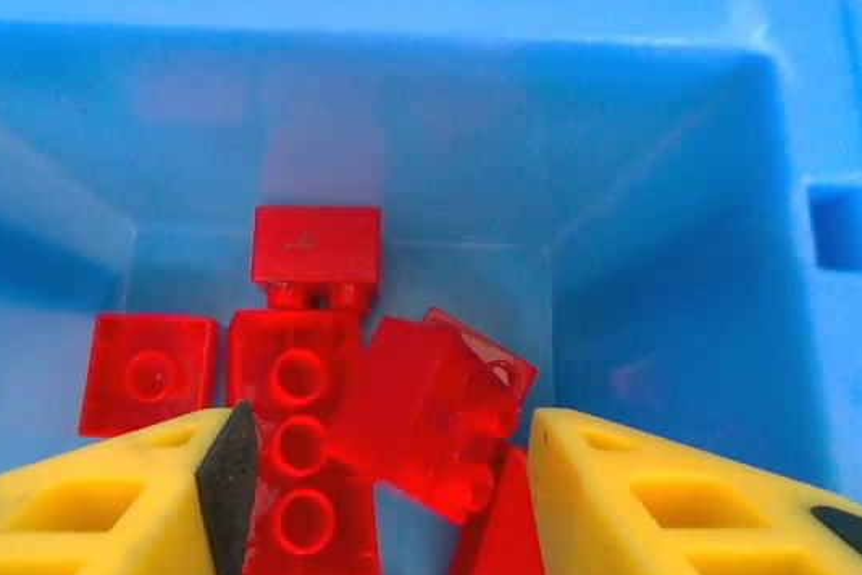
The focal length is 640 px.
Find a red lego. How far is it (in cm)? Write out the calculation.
Location: (423, 419)
Endpoints: (354, 374), (498, 448)
Apparent size = sqrt((498 - 354)**2 + (448 - 374)**2) = 162 px
Actual size ~ 3.6 cm
Distance from the camera = focal length * actual size / apparent size = 640 * 3.6 / 162 = 14.2 cm
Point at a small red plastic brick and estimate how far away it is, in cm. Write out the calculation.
Location: (154, 362)
Endpoints: (88, 374), (215, 379)
Apparent size = sqrt((215 - 88)**2 + (379 - 374)**2) = 127 px
Actual size ~ 3.3 cm
Distance from the camera = focal length * actual size / apparent size = 640 * 3.3 / 127 = 16.6 cm
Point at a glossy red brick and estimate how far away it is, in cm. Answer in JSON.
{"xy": [497, 556], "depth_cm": 13.9}
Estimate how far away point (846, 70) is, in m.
0.085
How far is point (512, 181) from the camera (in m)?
0.138
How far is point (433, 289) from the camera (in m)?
0.185
